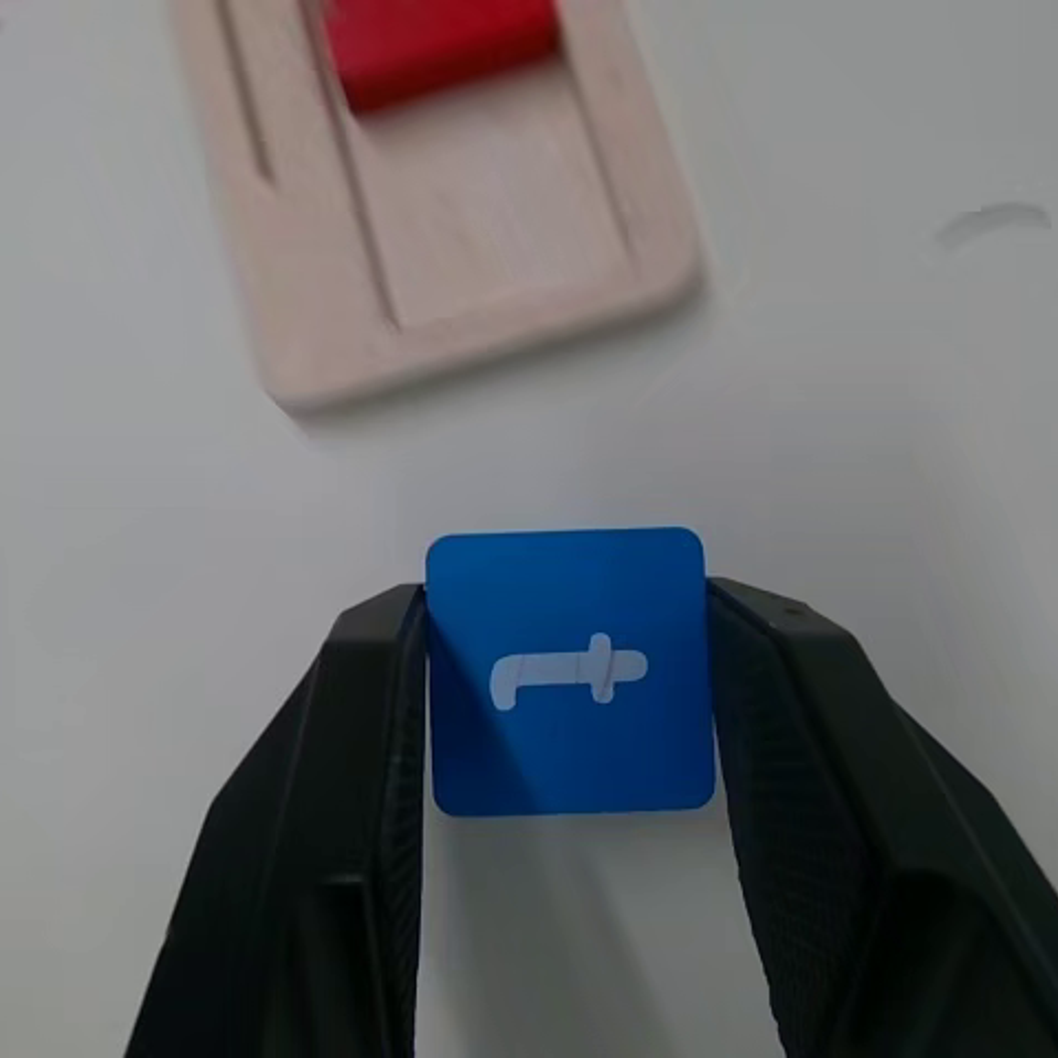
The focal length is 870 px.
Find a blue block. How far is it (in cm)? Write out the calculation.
Pixel: (567, 638)
Opposite edges: (565, 534), (575, 812)
Span in pixels = sqrt((575 - 565)^2 + (812 - 534)^2) = 278 px
Physical span: about 3.0 cm
Distance from the camera = focal length * physical span / span in pixels = 870 * 3.0 / 278 = 9.4 cm
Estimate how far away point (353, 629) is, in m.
0.083
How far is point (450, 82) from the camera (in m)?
0.126
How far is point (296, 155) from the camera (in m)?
0.125
